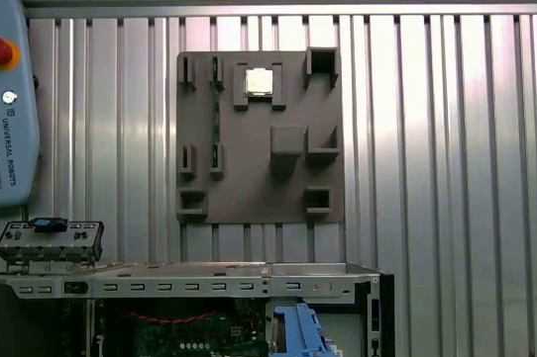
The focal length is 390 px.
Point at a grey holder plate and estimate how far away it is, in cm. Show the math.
Position in the image: (260, 150)
Opposite edges: (260, 51), (260, 223)
Apparent size = 223 - 51 = 172 px
Real size ~ 21.5 cm
Distance from the camera = focal length * real size / apparent size = 390 * 21.5 / 172 = 48.8 cm
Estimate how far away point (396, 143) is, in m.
0.50
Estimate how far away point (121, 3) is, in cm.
49.8
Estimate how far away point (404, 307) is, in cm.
49.0
